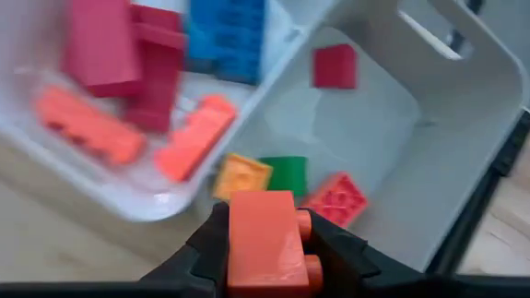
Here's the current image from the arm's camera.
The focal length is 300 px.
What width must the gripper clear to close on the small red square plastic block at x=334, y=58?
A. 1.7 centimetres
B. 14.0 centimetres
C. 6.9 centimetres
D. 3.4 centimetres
D
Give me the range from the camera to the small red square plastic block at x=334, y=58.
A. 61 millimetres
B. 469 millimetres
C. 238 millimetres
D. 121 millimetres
C
